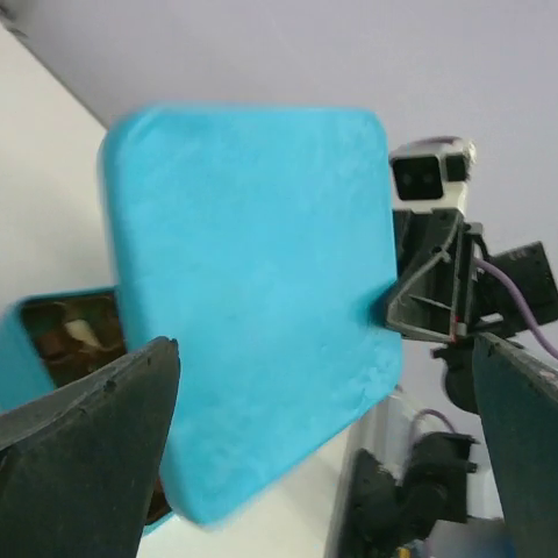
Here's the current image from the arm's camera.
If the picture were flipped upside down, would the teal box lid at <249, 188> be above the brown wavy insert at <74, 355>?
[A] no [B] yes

[A]

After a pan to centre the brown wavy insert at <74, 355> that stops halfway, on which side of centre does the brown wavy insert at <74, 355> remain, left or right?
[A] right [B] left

[B]

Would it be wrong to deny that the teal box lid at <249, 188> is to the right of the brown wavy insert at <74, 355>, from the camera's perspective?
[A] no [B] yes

[B]

